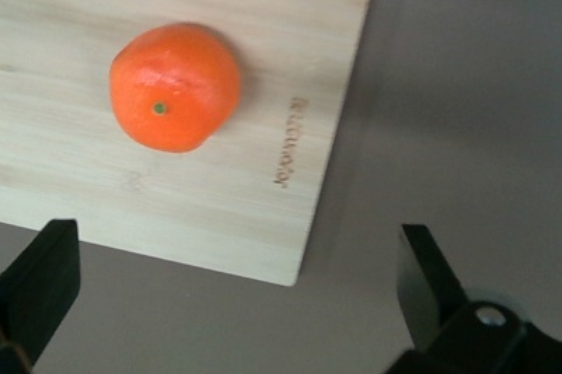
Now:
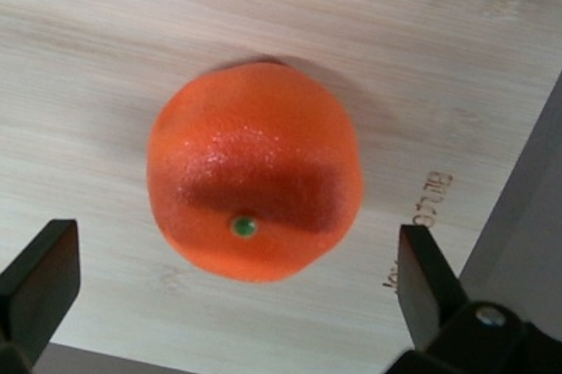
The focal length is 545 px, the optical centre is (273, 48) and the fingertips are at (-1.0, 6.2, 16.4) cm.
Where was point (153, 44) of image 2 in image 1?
[117, 18]
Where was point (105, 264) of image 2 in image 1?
[93, 171]
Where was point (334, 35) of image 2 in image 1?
[222, 9]
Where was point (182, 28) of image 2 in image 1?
[134, 8]
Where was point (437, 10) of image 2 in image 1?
out of view
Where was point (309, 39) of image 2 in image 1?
[207, 12]
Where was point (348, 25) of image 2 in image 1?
[229, 2]
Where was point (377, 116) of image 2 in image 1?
[254, 60]
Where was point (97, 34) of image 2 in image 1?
[84, 13]
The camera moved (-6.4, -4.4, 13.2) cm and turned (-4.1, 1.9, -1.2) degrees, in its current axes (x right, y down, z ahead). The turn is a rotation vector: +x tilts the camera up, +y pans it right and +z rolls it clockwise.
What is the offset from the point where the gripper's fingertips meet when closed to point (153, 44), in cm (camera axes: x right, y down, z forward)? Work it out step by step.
Match in image 1: (117, 18)
Lens distortion: small
Without the rotation = (117, 18) rotated by (4.1, -1.9, 1.2) degrees = (97, -25)
Disparity in y = -25 - 44 = -69 px
Pixels from centre = -25 - 48 = -73 px
Depth = (focal length × move down - pixels from centre × move ahead) / disparity = (545 × (-4.4) - (-73) × 13.2) / (-69) = (-2398 - (-963.6)) / (-69) = -1434.4 / (-69) = 20.8 cm
Right of the camera = (x - centre x) × depth / focal length = (153 - 273) × 20.8 / 545 = -4.6 cm
Down from the camera = (y - centre y) × depth / focal length = (44 - 48) × 20.8 / 545 = -0.2 cm
From the fingertips = (right, down, depth) - fingertips = (-4.6, -0.2, 20.8) - (-1.0, 6.2, 16.4) = (-3.6, -6.4, 4.4) cm
Between the fingers? no
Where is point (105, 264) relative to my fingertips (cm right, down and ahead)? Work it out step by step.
Match in image 1: (93, 171)
Lens distortion: small
Without the rotation = (93, 171) rotated by (4.1, -1.9, 1.2) degrees = (73, 128)
Disparity in y = 128 - 264 = -136 px
Pixels from centre = 128 - 48 = 80 px
Depth = (focal length × move down - pixels from centre × move ahead) / disparity = (545 × (-4.4) - 80 × 13.2) / (-136) = (-2398 - 1056) / (-136) = -3454 / (-136) = 25.4 cm
Right of the camera ≈ -7.9 cm
Down from the camera ≈ 10.2 cm
From the fingertips = (right, down, depth) - fingertips = (-7.9, 10.2, 25.4) - (-1.0, 6.2, 16.4) = (-6.9, 4.0, 9.0) cm
Between the fingers? no
